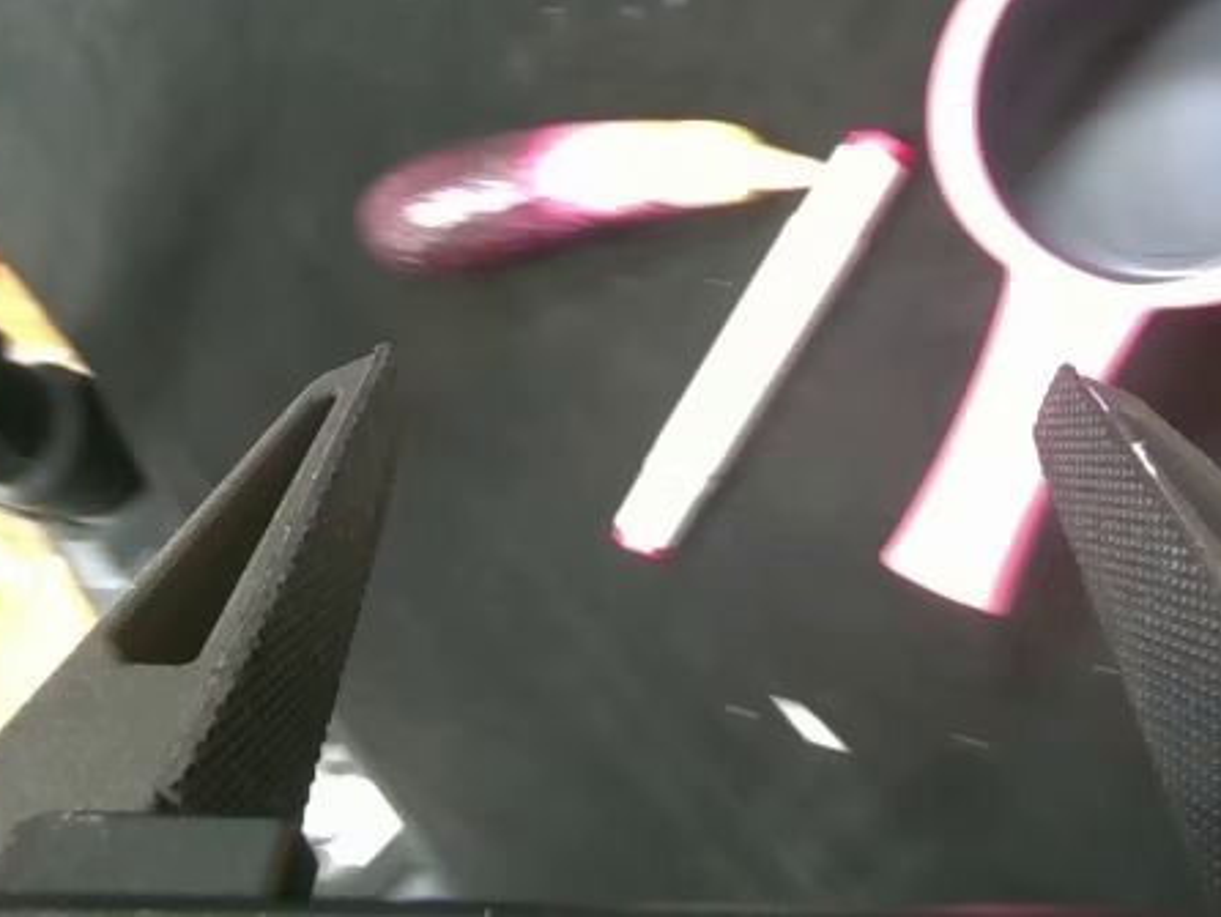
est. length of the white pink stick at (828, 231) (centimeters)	15.5
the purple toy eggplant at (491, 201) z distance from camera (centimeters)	29.2
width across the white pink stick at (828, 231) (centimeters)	2.4
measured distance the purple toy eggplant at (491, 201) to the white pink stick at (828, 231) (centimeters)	11.0
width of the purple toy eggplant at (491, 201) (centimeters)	3.4
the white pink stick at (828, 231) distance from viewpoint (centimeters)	26.2
